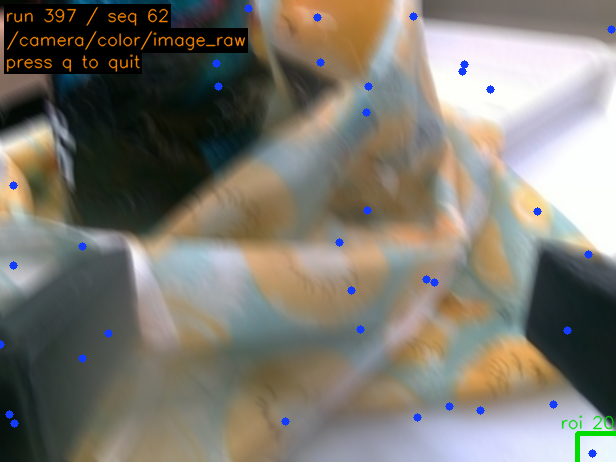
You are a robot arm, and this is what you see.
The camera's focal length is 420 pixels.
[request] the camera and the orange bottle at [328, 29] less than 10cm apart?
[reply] no
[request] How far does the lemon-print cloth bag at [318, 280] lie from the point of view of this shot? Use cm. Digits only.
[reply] 12.6
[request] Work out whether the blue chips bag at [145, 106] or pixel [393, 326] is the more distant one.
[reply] pixel [393, 326]
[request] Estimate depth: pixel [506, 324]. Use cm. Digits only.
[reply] 17.1
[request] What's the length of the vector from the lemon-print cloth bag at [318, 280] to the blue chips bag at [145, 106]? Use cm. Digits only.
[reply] 7.2
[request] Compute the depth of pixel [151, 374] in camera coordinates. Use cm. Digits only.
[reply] 11.6
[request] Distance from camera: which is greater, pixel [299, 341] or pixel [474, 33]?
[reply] pixel [474, 33]
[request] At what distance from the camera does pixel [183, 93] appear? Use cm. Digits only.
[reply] 12.6
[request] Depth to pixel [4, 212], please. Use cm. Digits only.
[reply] 18.0
